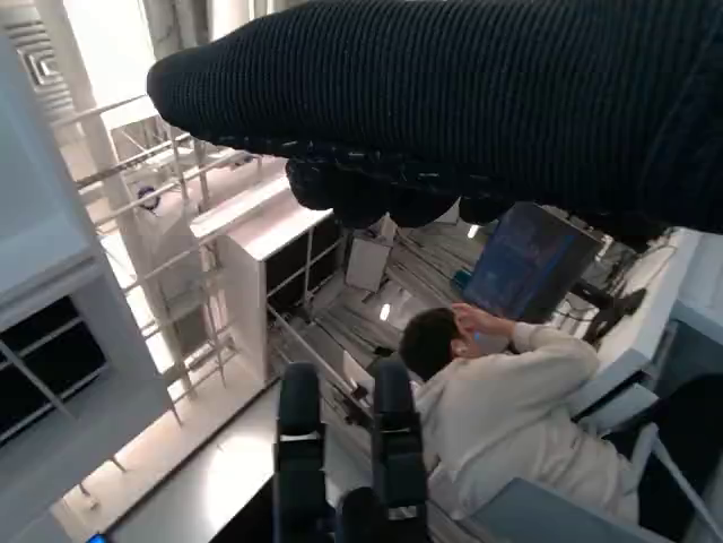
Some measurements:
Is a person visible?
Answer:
Yes.
